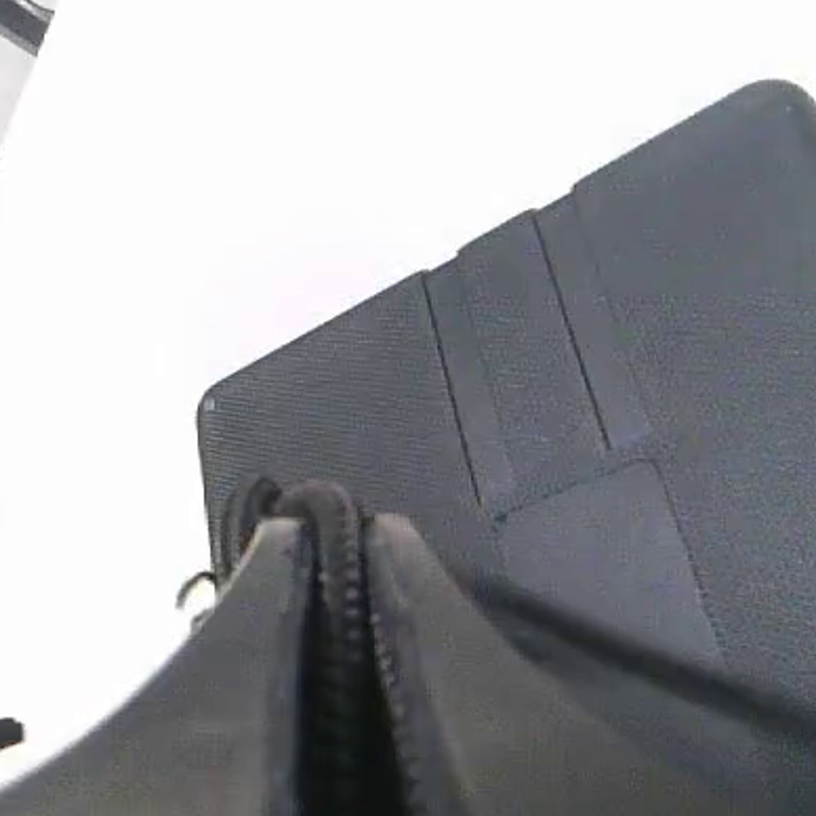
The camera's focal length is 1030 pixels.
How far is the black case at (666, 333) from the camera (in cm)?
26.3
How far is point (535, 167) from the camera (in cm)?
39.3
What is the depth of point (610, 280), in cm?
27.3
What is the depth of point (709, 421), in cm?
24.4
